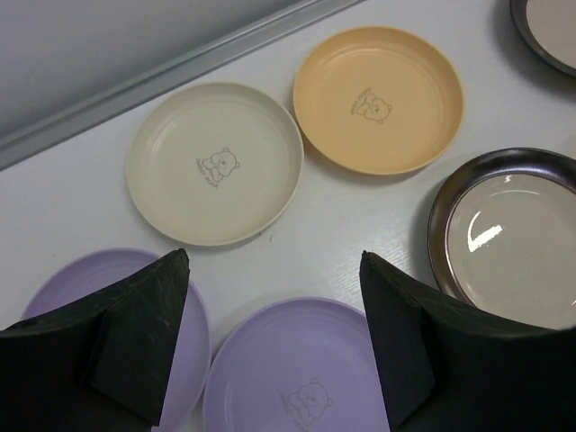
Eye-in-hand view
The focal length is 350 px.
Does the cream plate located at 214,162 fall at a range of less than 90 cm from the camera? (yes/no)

Yes.

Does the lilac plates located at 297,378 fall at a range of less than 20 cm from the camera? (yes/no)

No.

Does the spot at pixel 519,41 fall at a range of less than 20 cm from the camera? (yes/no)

No.

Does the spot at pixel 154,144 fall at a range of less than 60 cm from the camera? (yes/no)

Yes.

